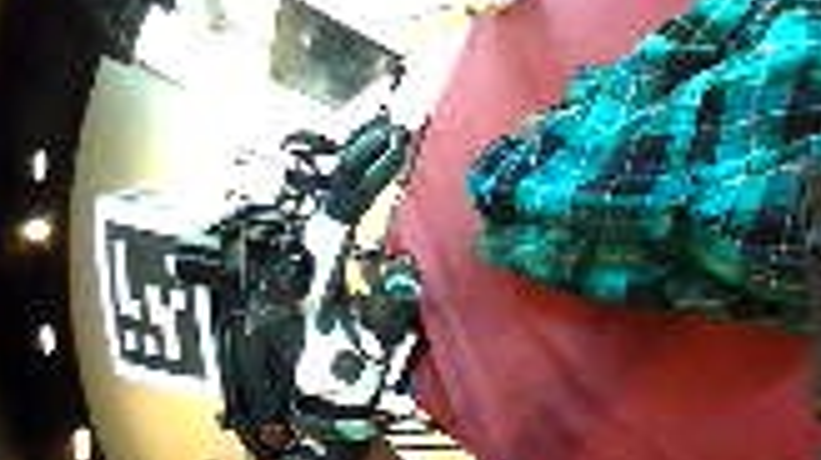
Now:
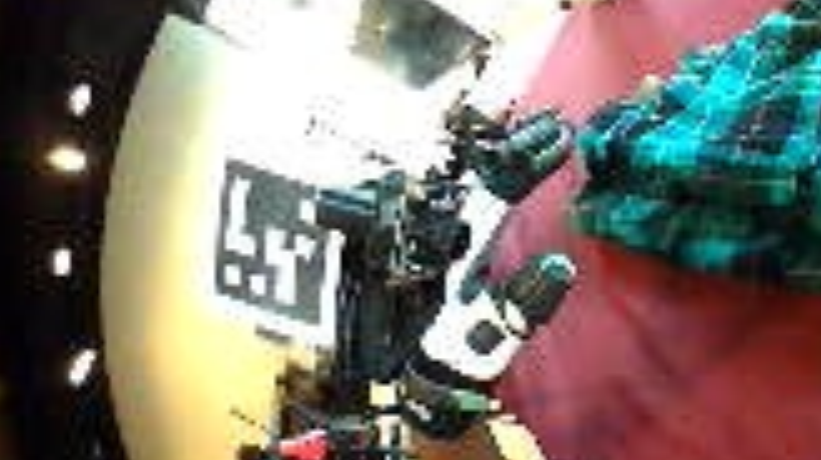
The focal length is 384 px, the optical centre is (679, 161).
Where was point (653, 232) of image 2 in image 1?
[555, 265]
